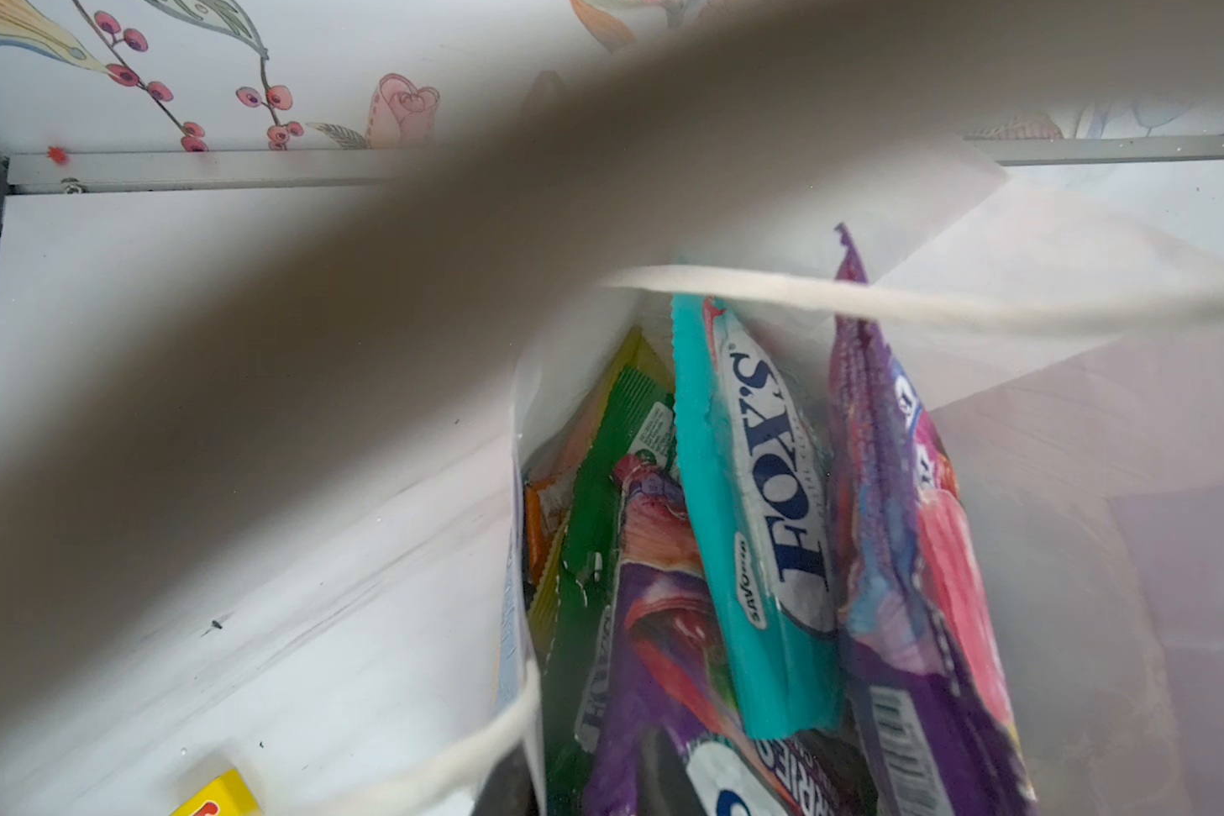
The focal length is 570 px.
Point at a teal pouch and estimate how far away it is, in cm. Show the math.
Pixel: (751, 465)
Edges: (715, 300), (807, 728)
Span in pixels = √((807 − 715)² + (728 − 300)²) = 438 px
Physical span ≈ 12.1 cm
Depth = focal length × physical span ÷ span in pixels = 570 × 12.1 ÷ 438 = 15.7 cm
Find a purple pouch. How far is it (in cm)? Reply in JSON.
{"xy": [790, 812], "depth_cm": 12.6}
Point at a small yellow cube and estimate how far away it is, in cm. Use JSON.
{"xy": [224, 804], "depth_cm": 26.7}
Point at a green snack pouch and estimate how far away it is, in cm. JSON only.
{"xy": [638, 416], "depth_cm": 21.0}
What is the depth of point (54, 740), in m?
0.278
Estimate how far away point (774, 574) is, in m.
0.143
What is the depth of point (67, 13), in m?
0.310
